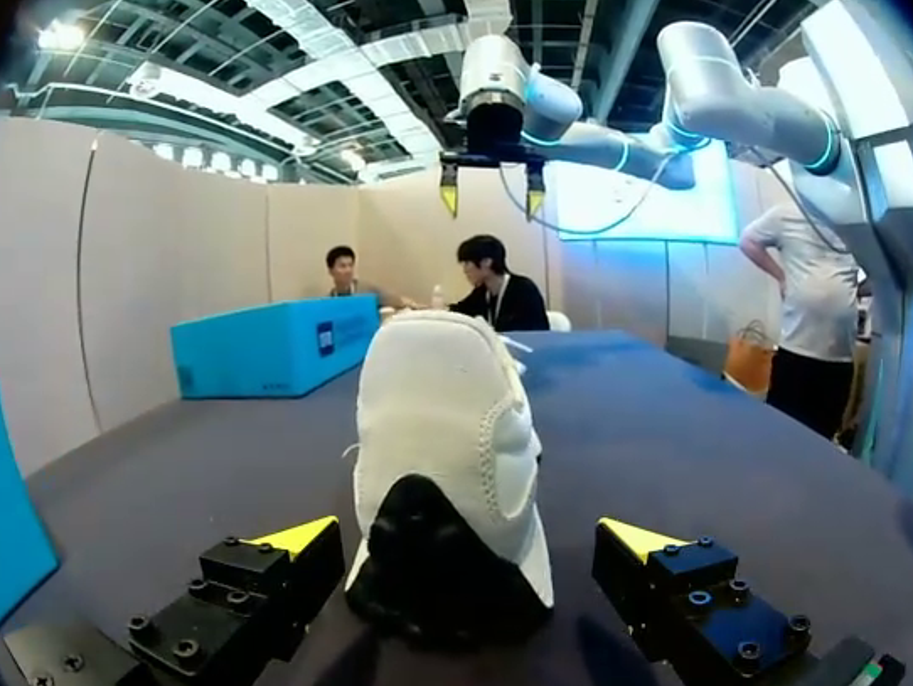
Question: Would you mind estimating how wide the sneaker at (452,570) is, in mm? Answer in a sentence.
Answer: The breadth of the sneaker at (452,570) is about 61 mm.

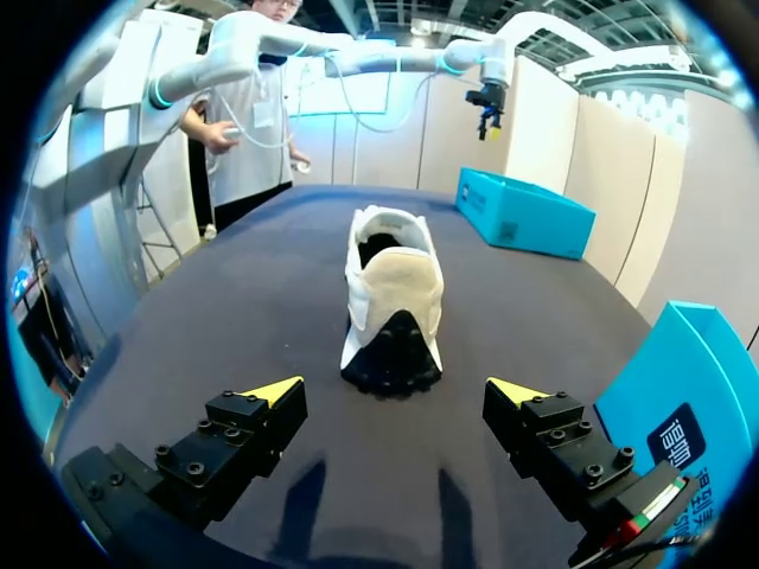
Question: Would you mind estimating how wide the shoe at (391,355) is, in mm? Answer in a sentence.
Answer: The breadth of the shoe at (391,355) is about 70 mm.

